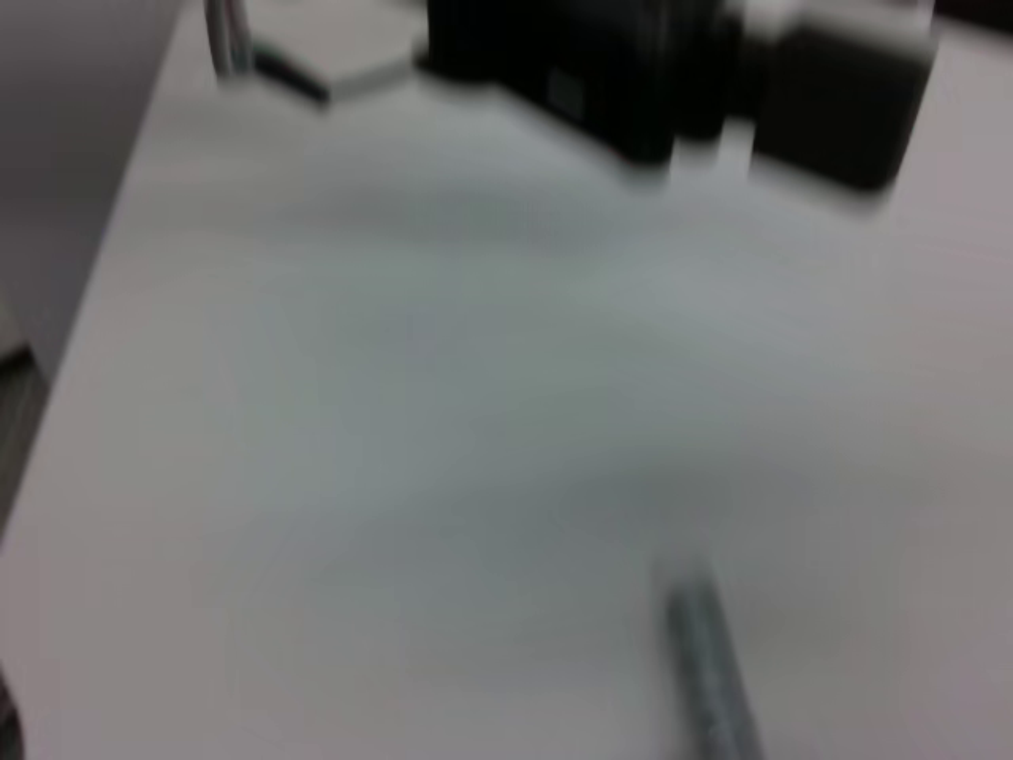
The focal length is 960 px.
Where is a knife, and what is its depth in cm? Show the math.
Position in the image: (713, 681)
Endpoints: (677, 683), (738, 665)
Size in pixels = sqrt((738 - 677)**2 + (683 - 665)**2) = 64 px
True size ~ 1.6 cm
Depth = focal length * true size / size in pixels = 960 * 1.6 / 64 = 24.0 cm
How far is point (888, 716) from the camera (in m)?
0.232
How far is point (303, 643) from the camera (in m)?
0.252
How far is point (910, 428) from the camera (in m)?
0.296
